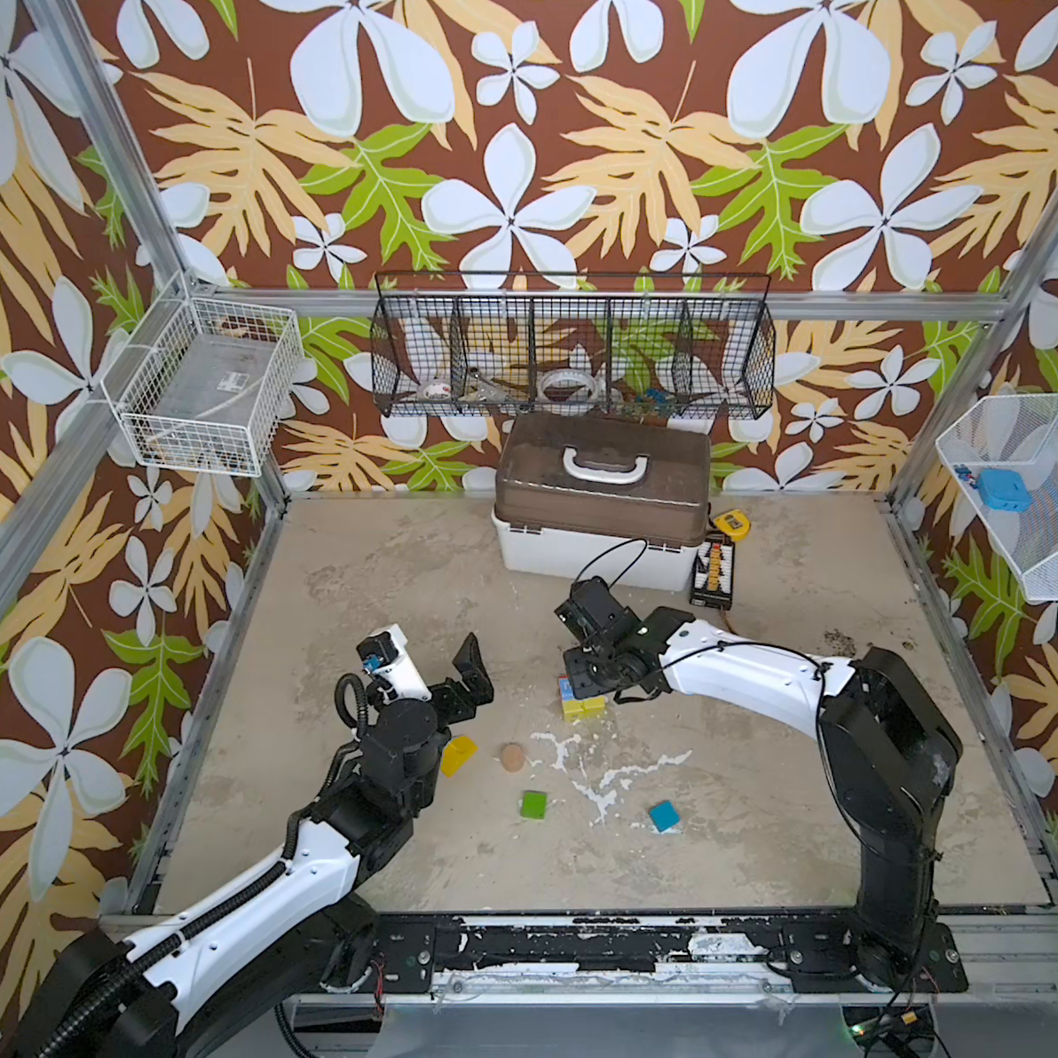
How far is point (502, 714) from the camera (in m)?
0.961
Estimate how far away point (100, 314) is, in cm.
78.3
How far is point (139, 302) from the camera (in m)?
0.855
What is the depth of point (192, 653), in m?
0.991
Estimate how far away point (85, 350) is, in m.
0.759
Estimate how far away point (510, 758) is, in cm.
91.0
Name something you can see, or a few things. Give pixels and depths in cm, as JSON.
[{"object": "teal cube block", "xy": [665, 816], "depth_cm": 86.3}, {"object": "green cube block", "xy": [533, 803], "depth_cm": 87.1}, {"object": "white wire basket", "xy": [210, 385], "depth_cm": 87.3}, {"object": "black battery holder", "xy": [714, 568], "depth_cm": 110.3}, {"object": "blue object in basket", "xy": [1004, 489], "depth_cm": 87.0}, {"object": "black wire basket", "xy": [534, 345], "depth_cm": 98.5}]
